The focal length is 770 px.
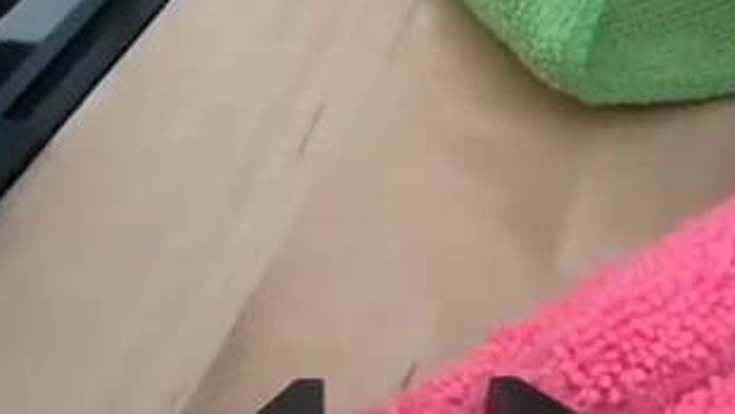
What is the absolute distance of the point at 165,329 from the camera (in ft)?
0.425

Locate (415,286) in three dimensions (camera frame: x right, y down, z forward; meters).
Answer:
(0.008, 0.014, 0.133)

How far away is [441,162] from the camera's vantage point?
0.151m

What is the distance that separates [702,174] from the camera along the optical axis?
0.147 metres

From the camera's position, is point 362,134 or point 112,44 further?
point 112,44

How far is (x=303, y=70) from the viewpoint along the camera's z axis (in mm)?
170

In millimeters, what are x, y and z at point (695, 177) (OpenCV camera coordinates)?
(61, -5, 147)

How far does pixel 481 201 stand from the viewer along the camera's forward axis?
14.5cm

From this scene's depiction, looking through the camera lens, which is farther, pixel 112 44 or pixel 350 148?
pixel 112 44

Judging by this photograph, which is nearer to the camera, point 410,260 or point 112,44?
point 410,260

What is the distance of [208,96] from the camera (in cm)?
16.6

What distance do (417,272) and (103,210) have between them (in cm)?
6.1

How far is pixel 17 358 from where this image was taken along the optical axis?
12.7 cm

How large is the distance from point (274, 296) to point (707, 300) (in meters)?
0.068

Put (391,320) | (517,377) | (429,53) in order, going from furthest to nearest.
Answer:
(429,53) > (391,320) > (517,377)

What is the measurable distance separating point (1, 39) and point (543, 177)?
0.120m

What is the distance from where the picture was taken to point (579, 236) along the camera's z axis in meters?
0.139

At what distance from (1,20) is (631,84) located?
12.5 cm

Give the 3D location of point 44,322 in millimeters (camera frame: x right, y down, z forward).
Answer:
(-56, 20, 131)

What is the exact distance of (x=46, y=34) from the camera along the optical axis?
17.9 centimetres

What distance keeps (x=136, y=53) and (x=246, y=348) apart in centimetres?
8.2

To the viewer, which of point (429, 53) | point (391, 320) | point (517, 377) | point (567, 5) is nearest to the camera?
point (517, 377)
